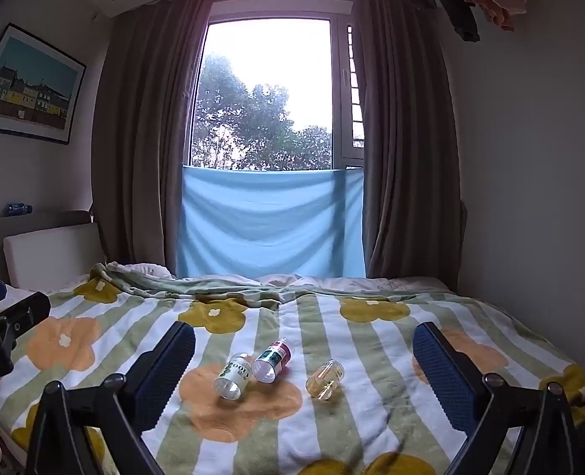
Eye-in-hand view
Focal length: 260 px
Can you tell how far the point at (123,105) is from the camera? About 110.3 cm.
I want to know how far the point at (231,180) is from the camera. About 139.8 cm.
Which is farther away in this picture, the point at (325,138) or the point at (145,124)? The point at (325,138).
Estimate, in the real 3D scene, the distance from the point at (123,105) to the point at (145,124). About 25.4 cm.
